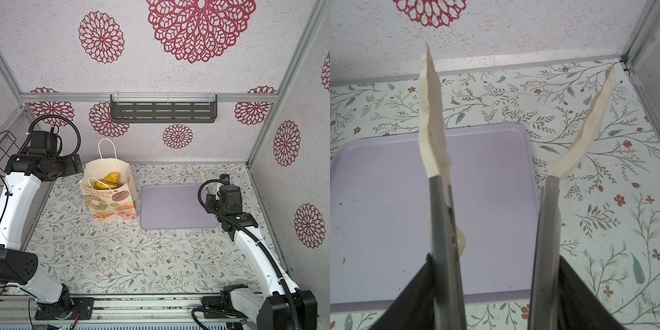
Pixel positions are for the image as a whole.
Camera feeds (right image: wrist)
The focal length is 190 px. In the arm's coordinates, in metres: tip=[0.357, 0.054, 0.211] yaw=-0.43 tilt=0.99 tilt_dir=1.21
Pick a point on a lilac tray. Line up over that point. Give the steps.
Lilac tray: pixel (378, 200)
Where the gripper would land: (509, 270)
Error right in the picture ≈ -0.227 m
Error up in the picture ≈ 0.103 m
Picture right, in the arm's axes = (cos(yaw), sin(yaw)) = (cos(-0.43), sin(-0.43)) = (0.909, -0.417)
Picture up, in the arm's axes = (-sin(yaw), cos(yaw)) = (0.417, 0.909)
Move = error right · picture right + error up · picture up = -0.227 · (0.909, -0.417) + 0.103 · (0.417, 0.909) = (-0.163, 0.188) m
Goal = tip + move = (0.357, 0.054) + (-0.163, 0.188) = (0.194, 0.242) m
Distance to move = √((-0.163)² + 0.188²) = 0.249 m
Already lined up (within 0.02 m)? 0.249 ≥ 0.02, so no
